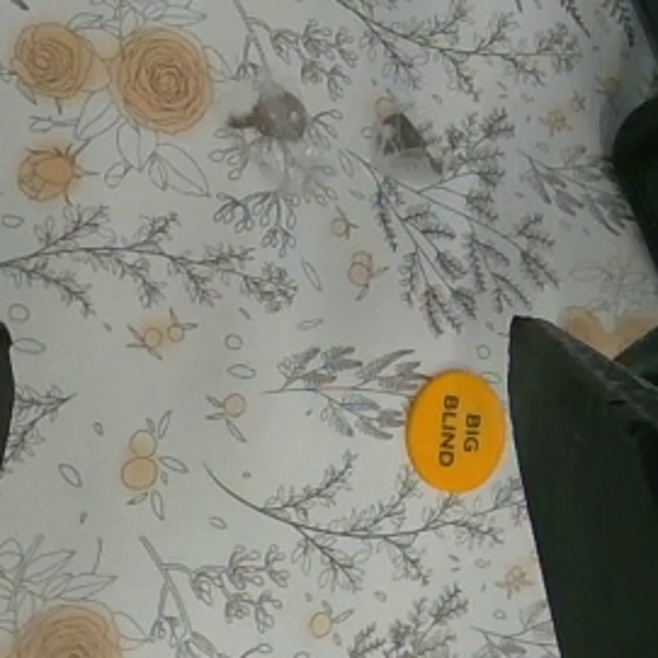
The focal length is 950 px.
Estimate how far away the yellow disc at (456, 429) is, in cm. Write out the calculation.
Physical size ≈ 4.8 cm
Edge pixels: (456, 372), (456, 491)
Size in the image = 491 − 372 = 119 px
Distance from the camera = focal length × physical size / size in the image = 950 × 4.8 / 119 = 38.3 cm
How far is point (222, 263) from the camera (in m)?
0.350
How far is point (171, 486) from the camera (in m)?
0.332
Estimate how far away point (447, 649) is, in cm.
37.9
